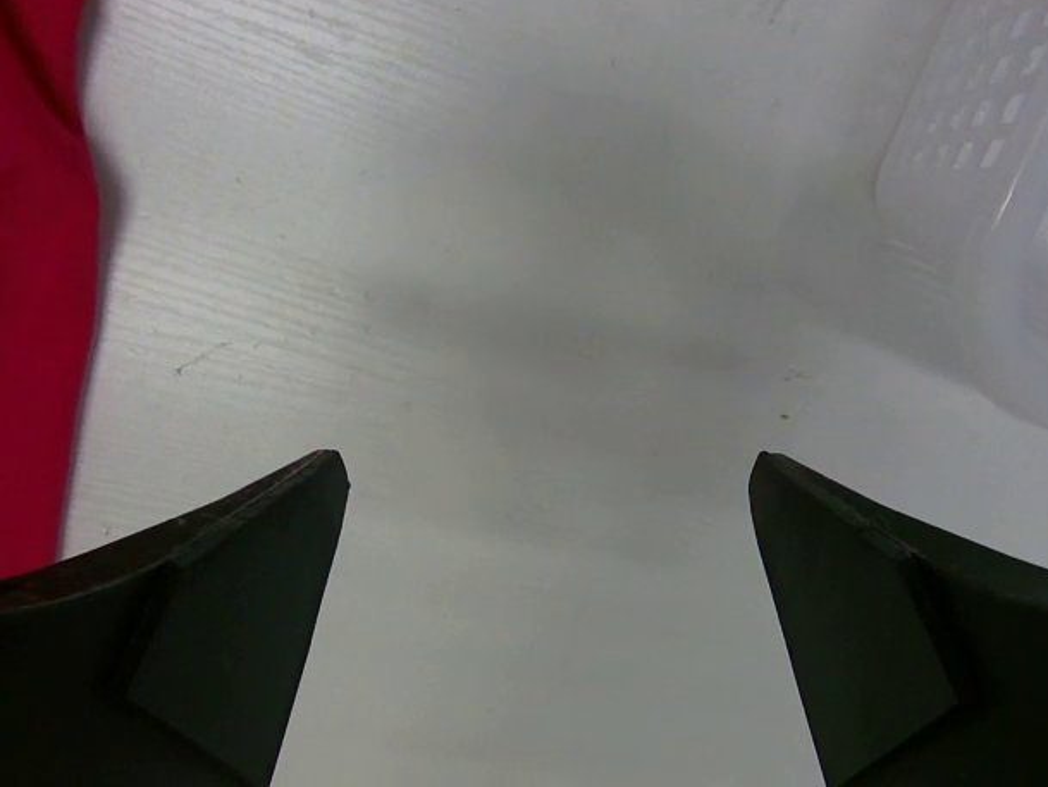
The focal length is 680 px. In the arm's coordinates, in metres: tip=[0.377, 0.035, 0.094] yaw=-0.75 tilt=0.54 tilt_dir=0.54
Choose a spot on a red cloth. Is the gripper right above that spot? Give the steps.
Red cloth: pixel (47, 183)
Where the gripper would land: (506, 344)
Offset right in the image ≈ -0.131 m
Offset up in the image ≈ 0.058 m
Image right, in the arm's axes = (cos(yaw), sin(yaw)) = (cos(-0.75), sin(-0.75)) = (0.732, -0.682)
Image up, in the arm's axes = (-sin(yaw), cos(yaw)) = (0.682, 0.732)
Move = offset right * image right + offset up * image up = -0.131 * (0.732, -0.682) + 0.058 * (0.682, 0.732) = (-0.056, 0.132) m
Goal = tip + move = (0.377, 0.035) + (-0.056, 0.132) = (0.321, 0.167) m
Distance to move = sqrt((-0.056)^2 + 0.132^2) = 0.143 m
Lined up (within 0.02 m)? 0.143 >= 0.02, so no
